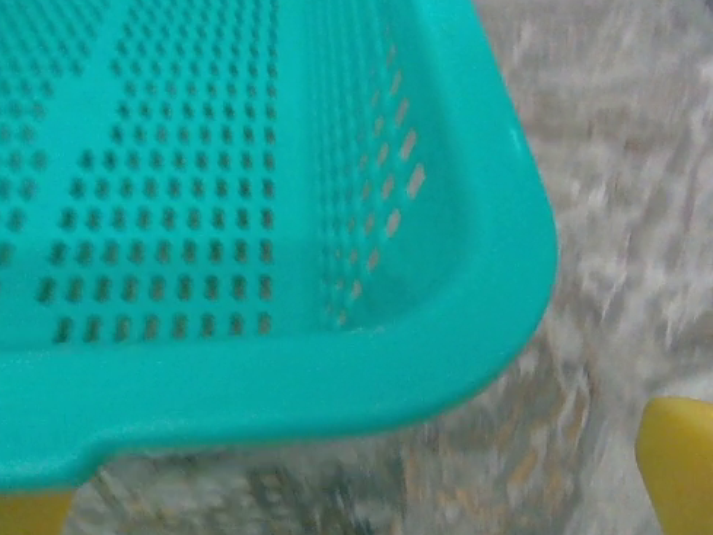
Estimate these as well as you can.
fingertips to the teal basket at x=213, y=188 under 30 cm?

Yes.

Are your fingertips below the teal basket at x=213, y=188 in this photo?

Yes.

